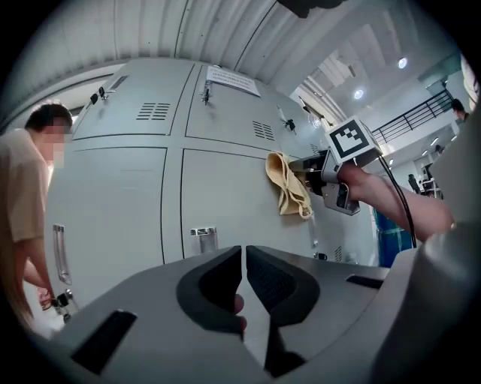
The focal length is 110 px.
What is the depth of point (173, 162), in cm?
17.7
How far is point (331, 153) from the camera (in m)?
0.156
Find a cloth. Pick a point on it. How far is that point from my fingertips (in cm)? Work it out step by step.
Where the fingertips would meet: pixel (249, 243), depth ≈ 11.0 cm
Cloth: pixel (289, 184), depth ≈ 24.6 cm
Ahead = object depth - fingertip depth = 24.6 - 11.0 = 13.6 cm
Right of the fingertips ≈ 10.2 cm
Down from the fingertips ≈ -6.9 cm
Total distance = √(ahead² + right² + down²) = √(13.6² + 10.2² + (-6.9)²) = 18.3 cm
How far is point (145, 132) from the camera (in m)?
0.164
